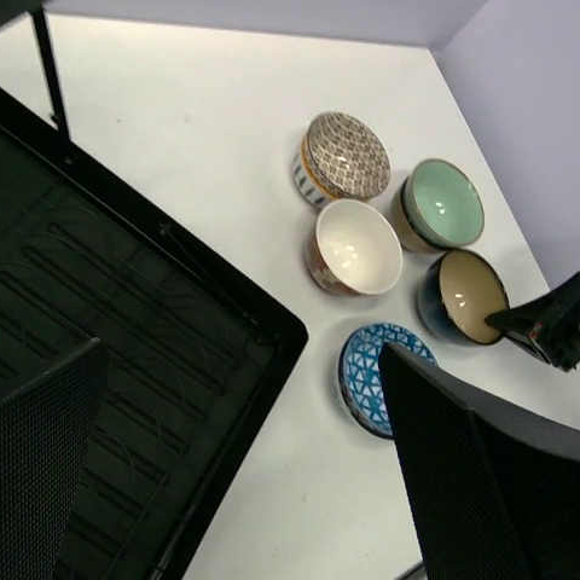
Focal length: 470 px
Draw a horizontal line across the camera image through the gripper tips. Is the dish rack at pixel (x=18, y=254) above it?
yes

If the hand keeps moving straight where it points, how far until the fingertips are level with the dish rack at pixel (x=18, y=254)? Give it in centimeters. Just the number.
20.0

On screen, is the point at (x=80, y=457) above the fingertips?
no

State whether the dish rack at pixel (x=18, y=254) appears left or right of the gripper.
left

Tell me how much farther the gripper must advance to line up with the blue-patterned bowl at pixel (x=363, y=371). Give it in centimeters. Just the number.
18.4

